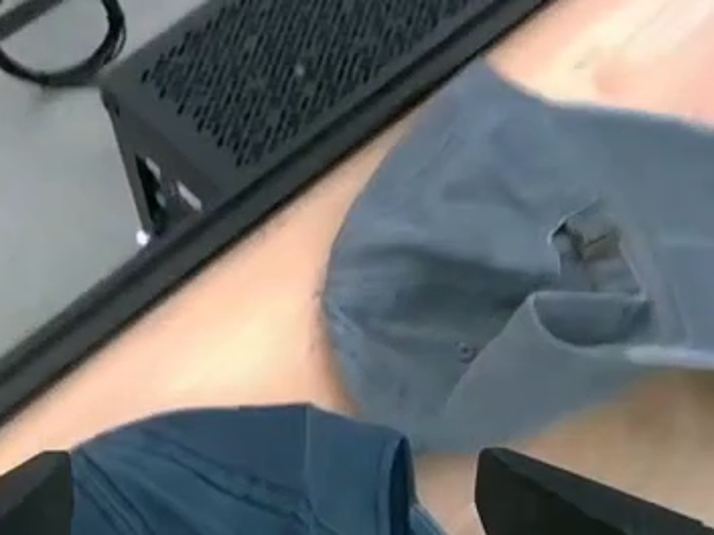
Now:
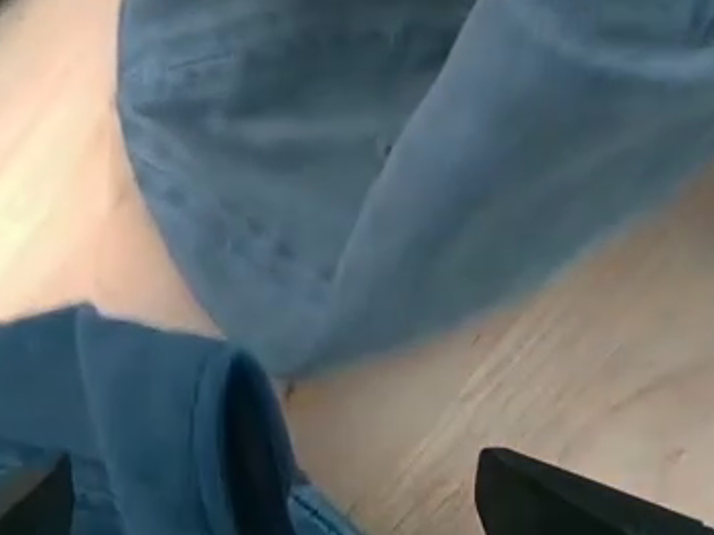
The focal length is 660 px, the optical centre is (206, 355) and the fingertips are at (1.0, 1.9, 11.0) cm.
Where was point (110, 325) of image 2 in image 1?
[324, 416]
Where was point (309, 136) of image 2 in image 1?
[424, 336]
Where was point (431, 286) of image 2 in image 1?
[488, 423]
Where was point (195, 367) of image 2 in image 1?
[381, 441]
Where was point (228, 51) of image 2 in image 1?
[387, 287]
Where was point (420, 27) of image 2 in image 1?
[488, 293]
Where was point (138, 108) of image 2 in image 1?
[337, 307]
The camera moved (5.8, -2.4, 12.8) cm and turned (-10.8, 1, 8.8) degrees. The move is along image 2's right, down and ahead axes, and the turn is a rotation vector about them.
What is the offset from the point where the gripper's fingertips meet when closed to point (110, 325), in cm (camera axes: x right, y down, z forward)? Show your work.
In image 1: (324, 416)
Lens distortion: small
With the camera's turn undone = (324, 416) rotated by (10.8, -1, -8.8) degrees = (311, 274)
Shift in x = 311 - 110 = 201 px
Pixels from centre = 311 - 206 = 105 px
Depth = (focal length * move right - pixels from centre * move ahead) / shift = (660 * 5.8 - 105 * 12.8) / 201 = (3828 - 1344) / 201 = 2484 / 201 = 12.4 cm
Right of the camera = (x - centre x) * depth / focal length = (110 - 206) * 12.4 / 660 = -1.8 cm
Down from the camera = (y - centre y) * depth / focal length = (325 - 355) * 12.4 / 660 = -0.6 cm
From the fingertips = (right, down, depth) - fingertips = (-1.8, -0.6, 12.4) - (1.0, 1.9, 11.0) = (-2.8, -2.5, 1.4) cm
Would closing now pinch that exact spot? no
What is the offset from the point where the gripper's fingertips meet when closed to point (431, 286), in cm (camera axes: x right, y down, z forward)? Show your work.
In image 1: (488, 423)
Lens distortion: too large to triangulate
Depth by eye: about 11.9 cm
Right of the camera = (x - centre x) * depth / focal length = (431 - 206) * 11.9 / 660 = 4.1 cm
Down from the camera = (y - centre y) * depth / focal length = (286 - 355) * 11.9 / 660 = -1.2 cm
From the fingertips = (right, down, depth) - fingertips = (4.1, -1.2, 11.9) - (1.0, 1.9, 11.0) = (3.1, -3.1, 0.9) cm
Would closing now pinch that exact spot? no
